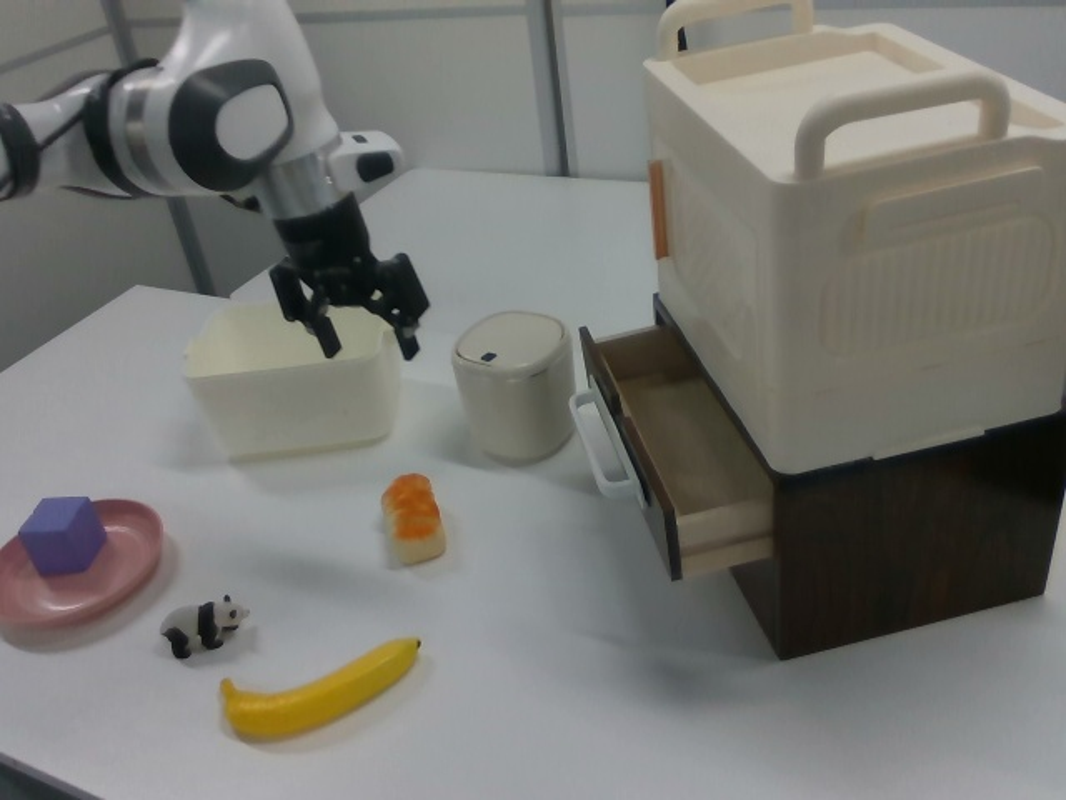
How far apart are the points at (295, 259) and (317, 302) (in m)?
0.062
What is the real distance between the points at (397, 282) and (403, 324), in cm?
4.7
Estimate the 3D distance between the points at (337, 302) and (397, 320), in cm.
6.2
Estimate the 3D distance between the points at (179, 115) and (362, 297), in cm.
24.5
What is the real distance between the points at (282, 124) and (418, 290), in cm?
20.1
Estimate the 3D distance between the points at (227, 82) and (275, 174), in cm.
10.4
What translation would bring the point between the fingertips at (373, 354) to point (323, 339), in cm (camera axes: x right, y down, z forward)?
-4.8, -1.4, -0.1
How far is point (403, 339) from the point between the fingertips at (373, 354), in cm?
5.5
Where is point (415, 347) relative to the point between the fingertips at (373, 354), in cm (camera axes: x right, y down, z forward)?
4.4, -0.5, -3.6
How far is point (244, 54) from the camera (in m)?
0.756
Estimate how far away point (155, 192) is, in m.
0.773
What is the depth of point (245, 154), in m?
0.745
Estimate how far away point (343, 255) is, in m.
0.880
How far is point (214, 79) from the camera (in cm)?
72.8
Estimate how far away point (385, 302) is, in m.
0.920
